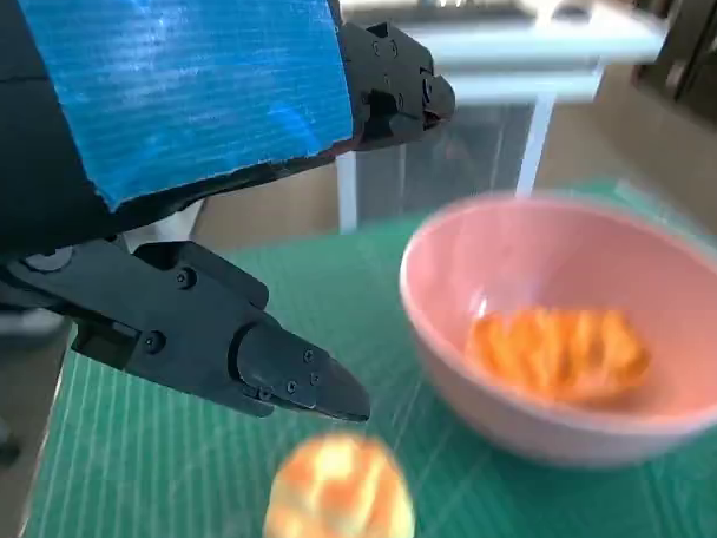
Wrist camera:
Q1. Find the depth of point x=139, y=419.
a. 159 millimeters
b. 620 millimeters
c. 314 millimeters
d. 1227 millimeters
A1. c

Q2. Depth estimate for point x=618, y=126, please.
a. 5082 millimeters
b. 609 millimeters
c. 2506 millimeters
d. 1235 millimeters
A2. c

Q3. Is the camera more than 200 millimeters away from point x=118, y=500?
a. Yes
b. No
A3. a

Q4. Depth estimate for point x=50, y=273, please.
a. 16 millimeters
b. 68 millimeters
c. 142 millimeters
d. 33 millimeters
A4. b

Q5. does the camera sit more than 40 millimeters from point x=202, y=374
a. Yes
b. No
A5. a

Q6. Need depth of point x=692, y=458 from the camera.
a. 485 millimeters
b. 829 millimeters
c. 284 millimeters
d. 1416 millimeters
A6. c

